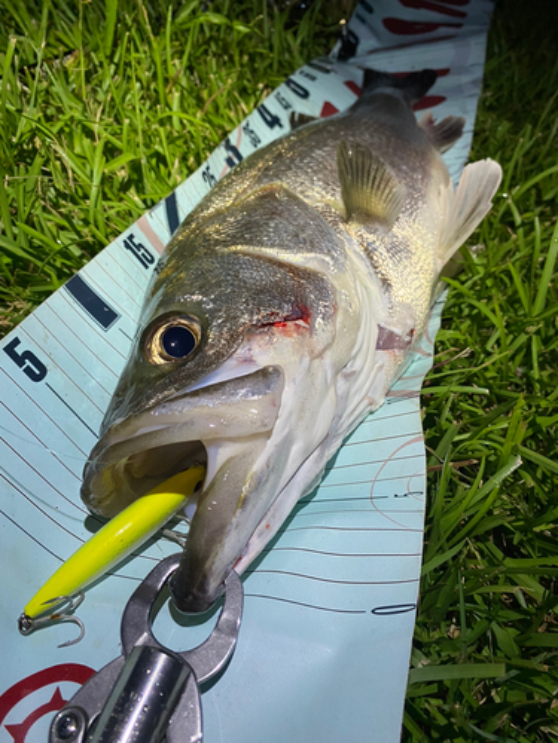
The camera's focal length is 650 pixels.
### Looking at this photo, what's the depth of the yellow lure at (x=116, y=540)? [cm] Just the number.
22.2

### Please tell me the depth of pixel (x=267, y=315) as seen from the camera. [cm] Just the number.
23.8

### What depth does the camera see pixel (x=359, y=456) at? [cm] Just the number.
29.3

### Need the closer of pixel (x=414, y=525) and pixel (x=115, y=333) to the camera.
pixel (x=414, y=525)

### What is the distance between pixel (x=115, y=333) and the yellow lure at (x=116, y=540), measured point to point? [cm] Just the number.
12.1

